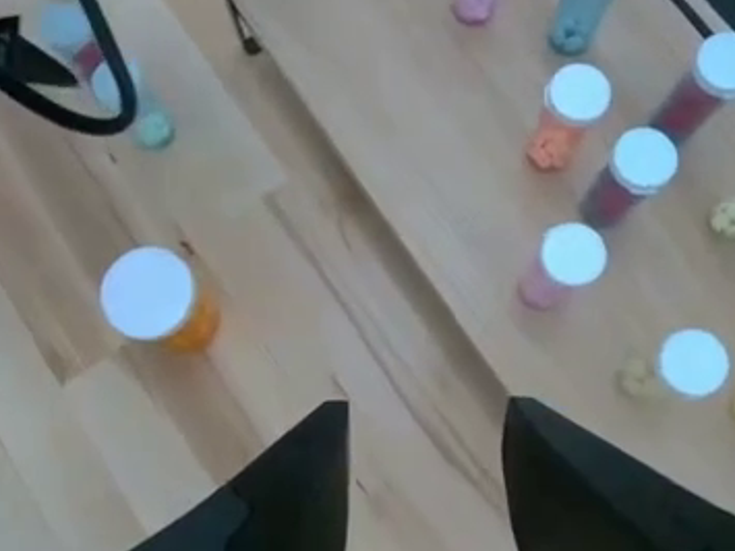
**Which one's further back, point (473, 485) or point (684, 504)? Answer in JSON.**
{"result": "point (473, 485)"}

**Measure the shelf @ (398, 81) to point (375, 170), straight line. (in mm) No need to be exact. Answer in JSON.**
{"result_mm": 52}

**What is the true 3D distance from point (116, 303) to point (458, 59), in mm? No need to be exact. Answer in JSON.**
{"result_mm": 217}

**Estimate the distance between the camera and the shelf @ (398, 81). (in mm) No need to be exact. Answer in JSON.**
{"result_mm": 366}

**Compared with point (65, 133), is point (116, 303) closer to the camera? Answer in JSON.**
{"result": true}

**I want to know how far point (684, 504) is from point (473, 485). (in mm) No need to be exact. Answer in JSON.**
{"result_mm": 301}

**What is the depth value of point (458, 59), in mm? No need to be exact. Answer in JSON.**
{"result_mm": 367}

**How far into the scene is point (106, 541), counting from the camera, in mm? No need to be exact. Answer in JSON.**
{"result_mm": 354}

